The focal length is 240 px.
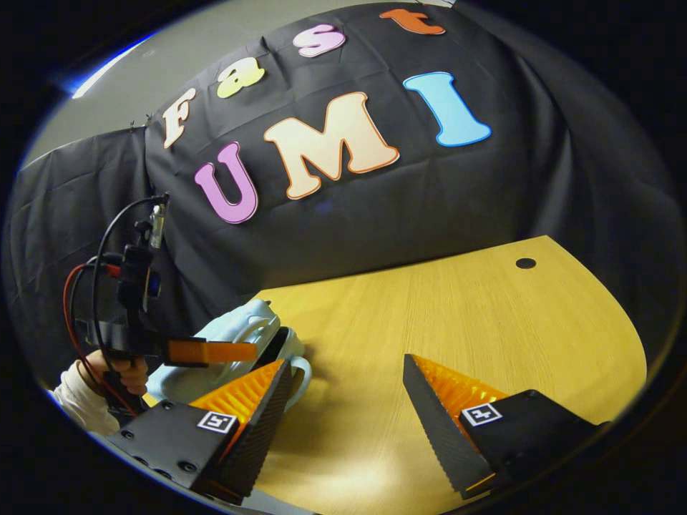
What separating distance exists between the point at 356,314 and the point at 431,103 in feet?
2.377

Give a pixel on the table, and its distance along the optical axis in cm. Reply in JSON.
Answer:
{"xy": [459, 315], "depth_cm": 42.0}

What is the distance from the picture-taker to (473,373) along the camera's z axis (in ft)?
0.901

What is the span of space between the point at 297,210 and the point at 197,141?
0.620 m

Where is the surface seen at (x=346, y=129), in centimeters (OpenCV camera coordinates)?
(0.9, -43.6, 58.9)

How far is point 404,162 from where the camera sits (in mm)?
585

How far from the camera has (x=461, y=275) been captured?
1.817 ft

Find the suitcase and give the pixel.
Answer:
(230, 333)

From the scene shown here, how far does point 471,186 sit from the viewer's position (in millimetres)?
559

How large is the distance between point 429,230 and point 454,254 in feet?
0.401

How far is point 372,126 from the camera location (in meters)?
0.567

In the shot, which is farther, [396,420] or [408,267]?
[408,267]

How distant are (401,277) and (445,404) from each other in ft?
2.010

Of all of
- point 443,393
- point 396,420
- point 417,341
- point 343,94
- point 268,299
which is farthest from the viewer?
point 268,299

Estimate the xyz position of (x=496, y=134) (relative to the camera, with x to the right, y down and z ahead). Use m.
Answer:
(0.448, -0.419, 0.465)

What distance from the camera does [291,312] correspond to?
70.4 cm

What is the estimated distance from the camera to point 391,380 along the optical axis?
0.332m

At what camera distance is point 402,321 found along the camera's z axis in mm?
480

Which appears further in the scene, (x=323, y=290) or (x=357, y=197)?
(x=323, y=290)
